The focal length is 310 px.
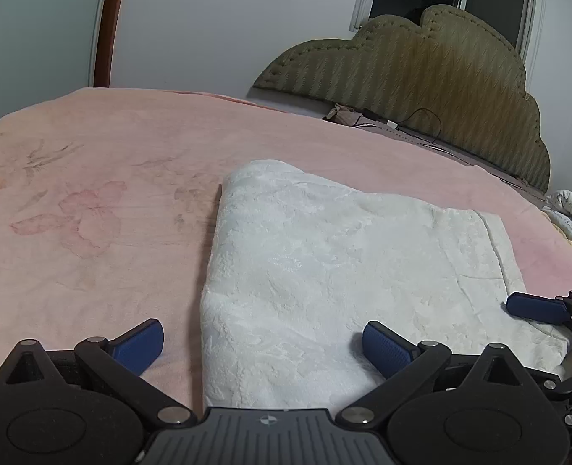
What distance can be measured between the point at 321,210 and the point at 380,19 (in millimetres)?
1402

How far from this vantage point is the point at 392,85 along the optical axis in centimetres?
130.8

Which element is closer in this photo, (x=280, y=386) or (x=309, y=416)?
(x=309, y=416)

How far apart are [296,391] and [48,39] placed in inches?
48.77

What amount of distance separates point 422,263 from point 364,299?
0.238 feet

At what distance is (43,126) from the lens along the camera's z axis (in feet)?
1.031

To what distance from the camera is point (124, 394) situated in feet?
0.203

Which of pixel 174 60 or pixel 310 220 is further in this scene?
pixel 174 60

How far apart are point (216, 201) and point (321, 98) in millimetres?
1236

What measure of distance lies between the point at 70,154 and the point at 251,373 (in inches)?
11.83

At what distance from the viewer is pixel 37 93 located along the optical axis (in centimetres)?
75.5

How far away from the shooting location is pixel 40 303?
130 mm

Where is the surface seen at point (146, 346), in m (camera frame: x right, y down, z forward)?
(-0.057, 0.046, 0.114)

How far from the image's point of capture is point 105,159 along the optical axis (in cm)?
28.0

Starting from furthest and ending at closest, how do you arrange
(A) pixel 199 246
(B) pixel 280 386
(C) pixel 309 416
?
(A) pixel 199 246 → (B) pixel 280 386 → (C) pixel 309 416

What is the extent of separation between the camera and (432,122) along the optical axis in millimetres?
1408

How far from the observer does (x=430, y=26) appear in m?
1.165

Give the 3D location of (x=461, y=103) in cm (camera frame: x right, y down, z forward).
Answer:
(90.8, -67.3, 135.7)

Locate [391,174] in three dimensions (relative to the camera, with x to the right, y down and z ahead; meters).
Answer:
(0.167, -0.093, 0.476)

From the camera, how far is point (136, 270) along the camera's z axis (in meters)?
0.173

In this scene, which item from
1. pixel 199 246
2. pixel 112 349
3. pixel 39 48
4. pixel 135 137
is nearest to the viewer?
pixel 112 349

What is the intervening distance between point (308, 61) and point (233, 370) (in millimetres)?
1403

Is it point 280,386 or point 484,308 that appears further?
point 484,308
